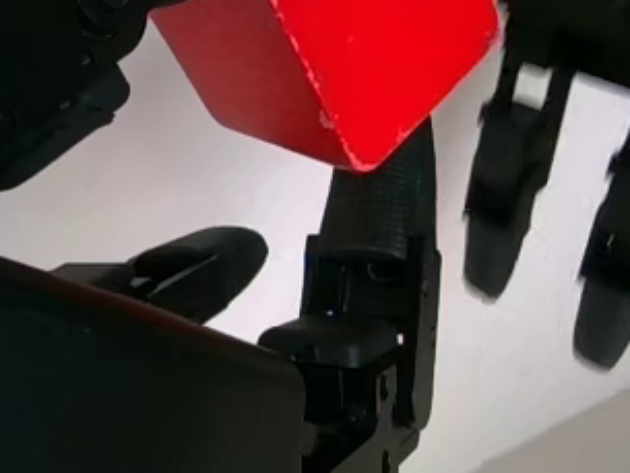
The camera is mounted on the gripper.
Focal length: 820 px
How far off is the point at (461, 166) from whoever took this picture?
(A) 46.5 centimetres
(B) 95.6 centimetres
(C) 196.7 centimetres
(A) 46.5 centimetres
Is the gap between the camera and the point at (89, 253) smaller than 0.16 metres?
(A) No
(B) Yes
(A) No
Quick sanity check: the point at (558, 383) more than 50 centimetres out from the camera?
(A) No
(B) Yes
(B) Yes
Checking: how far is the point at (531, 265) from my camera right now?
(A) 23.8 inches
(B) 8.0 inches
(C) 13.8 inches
(A) 23.8 inches
